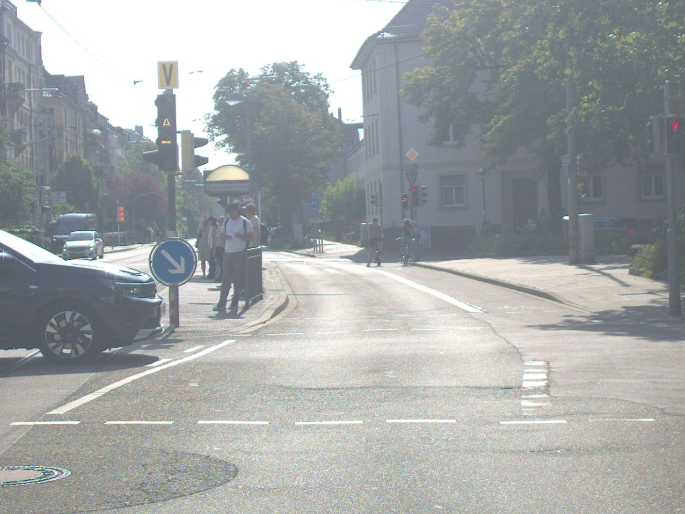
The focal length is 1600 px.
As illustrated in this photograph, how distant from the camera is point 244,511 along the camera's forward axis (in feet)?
27.2

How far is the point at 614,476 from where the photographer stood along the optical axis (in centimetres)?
930

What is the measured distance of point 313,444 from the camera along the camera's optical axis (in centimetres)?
1073

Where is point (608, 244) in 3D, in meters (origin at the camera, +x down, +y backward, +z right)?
(-0.34, -44.36, 7.34)

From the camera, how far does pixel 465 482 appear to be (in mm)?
9069

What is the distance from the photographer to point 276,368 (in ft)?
53.7

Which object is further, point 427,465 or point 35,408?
point 35,408

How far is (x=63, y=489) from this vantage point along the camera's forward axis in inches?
353

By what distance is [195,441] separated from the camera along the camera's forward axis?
1090 centimetres

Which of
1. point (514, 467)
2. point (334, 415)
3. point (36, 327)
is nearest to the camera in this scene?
point (514, 467)

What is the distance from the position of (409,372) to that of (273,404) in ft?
9.03

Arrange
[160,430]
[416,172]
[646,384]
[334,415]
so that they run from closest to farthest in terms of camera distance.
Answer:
[160,430]
[334,415]
[646,384]
[416,172]

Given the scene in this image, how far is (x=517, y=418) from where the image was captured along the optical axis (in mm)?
12154

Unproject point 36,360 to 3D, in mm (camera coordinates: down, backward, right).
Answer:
(1093, -17082, -3268)

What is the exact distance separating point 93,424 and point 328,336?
9.31 metres

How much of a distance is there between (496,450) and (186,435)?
224 centimetres

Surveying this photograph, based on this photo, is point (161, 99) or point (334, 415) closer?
point (334, 415)

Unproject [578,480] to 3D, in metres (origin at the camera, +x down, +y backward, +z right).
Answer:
(1.25, -9.07, 1.33)

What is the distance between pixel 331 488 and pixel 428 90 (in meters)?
63.6

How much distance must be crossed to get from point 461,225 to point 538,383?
206 ft

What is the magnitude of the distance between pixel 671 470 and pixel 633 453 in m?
0.71

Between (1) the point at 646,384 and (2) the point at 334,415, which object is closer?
(2) the point at 334,415

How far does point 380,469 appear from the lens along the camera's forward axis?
31.8 ft
